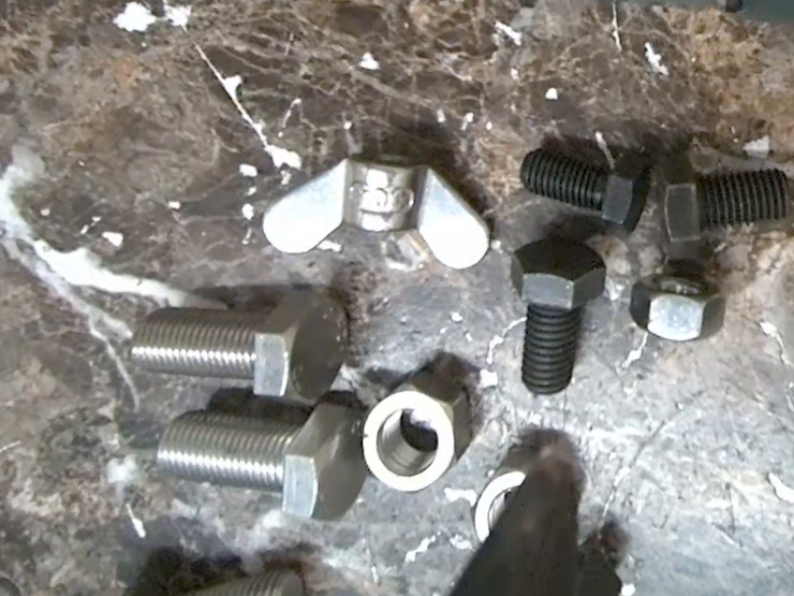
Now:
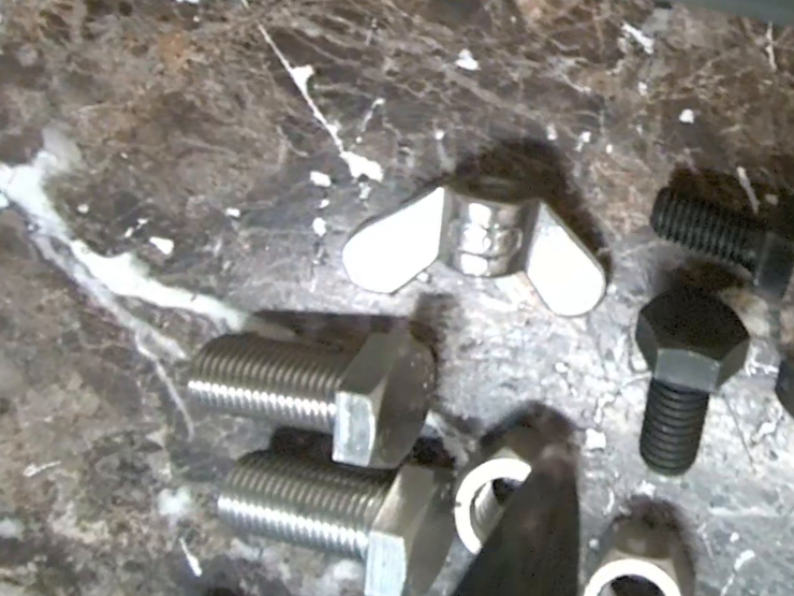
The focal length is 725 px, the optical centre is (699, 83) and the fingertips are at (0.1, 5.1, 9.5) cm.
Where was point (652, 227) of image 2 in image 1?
[523, 185]
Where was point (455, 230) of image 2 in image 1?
[355, 193]
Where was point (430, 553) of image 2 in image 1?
[345, 485]
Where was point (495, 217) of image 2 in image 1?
[389, 180]
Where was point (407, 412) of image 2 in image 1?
[323, 366]
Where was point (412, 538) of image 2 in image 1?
[323, 464]
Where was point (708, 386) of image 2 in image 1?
[566, 304]
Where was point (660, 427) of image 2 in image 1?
[535, 350]
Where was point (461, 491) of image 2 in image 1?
[369, 423]
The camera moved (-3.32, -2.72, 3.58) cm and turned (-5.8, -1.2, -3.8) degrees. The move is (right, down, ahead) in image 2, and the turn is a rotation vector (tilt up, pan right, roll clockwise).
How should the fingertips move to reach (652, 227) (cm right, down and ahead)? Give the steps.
Match in image 1: (523, 185)
Lens distortion: small
With the camera's turn undone = (523, 185) rotated by (5.8, 1.2, 3.8) degrees = (537, 100)
Shift in y = 100 - 227 = -127 px
Pixels from centre = 100 - 83 = 17 px
Depth = (focal length * move down - pixels from centre * move ahead) / shift = (725 * (-2.72) - 17 * 3.58) / (-127) = (-1972 - 60.86) / (-127) = -2032.86 / (-127) = 16.0 cm
Right of the camera: about -1.0 cm
Down from the camera: about 3.0 cm
From the fingertips = (right, down, depth) - fingertips = (-1.0, 3.0, 16.0) - (0.1, 5.1, 9.5) = (-1.1, -2.1, 6.5) cm
Would the fingertips close on that exact spot? no
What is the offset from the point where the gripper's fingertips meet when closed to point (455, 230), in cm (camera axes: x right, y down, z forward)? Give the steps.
Match in image 1: (355, 193)
Lens distortion: small
With the camera's turn undone = (355, 193) rotated by (5.8, 1.2, 3.8) degrees = (372, 96)
Shift in y = 96 - 230 = -134 px
Pixels from centre = 96 - 83 = 13 px
Depth = (focal length * move down - pixels from centre * move ahead) / shift = (725 * (-2.72) - 13 * 3.58) / (-134) = (-1972 - 46.54) / (-134) = -2018.54 / (-134) = 15.1 cm
Right of the camera: about -5.1 cm
Down from the camera: about 2.9 cm
From the fingertips = (right, down, depth) - fingertips = (-5.1, 2.9, 15.1) - (0.1, 5.1, 9.5) = (-5.2, -2.2, 5.6) cm
Would the fingertips close on that exact spot? no
